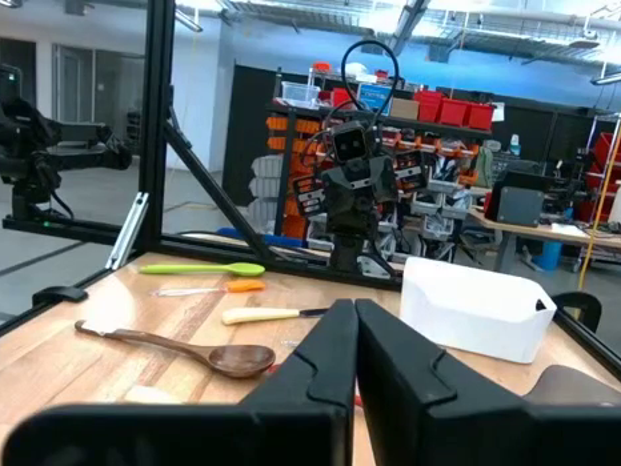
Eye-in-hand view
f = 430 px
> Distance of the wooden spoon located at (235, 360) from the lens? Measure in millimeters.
448
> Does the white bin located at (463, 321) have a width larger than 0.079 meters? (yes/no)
Yes.
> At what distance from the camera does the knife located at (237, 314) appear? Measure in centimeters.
57.0
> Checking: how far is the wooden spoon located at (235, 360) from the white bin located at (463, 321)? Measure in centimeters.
30.4
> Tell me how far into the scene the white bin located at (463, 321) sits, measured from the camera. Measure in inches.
22.3
